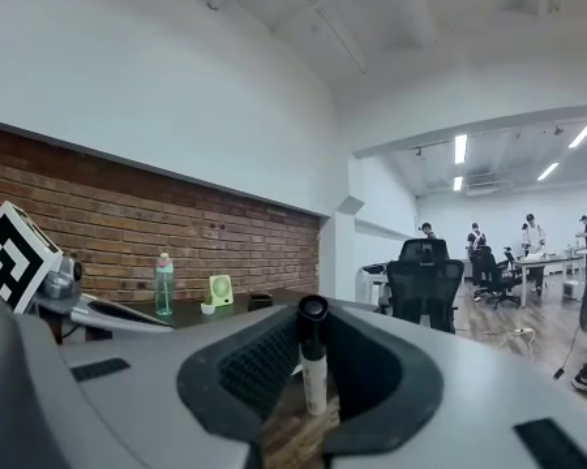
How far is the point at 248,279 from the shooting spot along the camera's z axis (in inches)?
55.08

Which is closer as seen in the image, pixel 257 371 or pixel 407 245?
pixel 257 371

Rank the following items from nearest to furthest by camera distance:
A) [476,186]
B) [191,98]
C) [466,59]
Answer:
[191,98]
[466,59]
[476,186]

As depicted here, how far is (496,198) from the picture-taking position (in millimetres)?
3272

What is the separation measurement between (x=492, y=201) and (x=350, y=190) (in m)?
4.51

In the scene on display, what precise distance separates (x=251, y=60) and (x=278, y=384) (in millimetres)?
1855

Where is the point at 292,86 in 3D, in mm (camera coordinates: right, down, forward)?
(-38, -1395, 1573)

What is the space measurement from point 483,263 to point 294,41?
15.752 feet

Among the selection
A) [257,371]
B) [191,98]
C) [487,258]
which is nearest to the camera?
[257,371]

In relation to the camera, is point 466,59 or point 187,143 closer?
point 187,143

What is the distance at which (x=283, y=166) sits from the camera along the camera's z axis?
1483mm

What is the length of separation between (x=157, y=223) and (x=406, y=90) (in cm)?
239.4

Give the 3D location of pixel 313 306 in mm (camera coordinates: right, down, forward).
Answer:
(11, 40, 107)

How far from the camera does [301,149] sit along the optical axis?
1645 millimetres

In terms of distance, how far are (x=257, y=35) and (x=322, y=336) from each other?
213.2cm

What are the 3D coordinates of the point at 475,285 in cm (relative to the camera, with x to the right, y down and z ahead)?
(438.2, 140.2, 363.5)

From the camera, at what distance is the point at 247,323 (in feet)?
0.30

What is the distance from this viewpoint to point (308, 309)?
106mm

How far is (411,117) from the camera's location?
1482 mm

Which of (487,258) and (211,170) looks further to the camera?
(487,258)

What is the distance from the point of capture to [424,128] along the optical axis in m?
1.41

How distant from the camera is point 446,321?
1.09 m

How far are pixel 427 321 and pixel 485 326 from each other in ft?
6.53
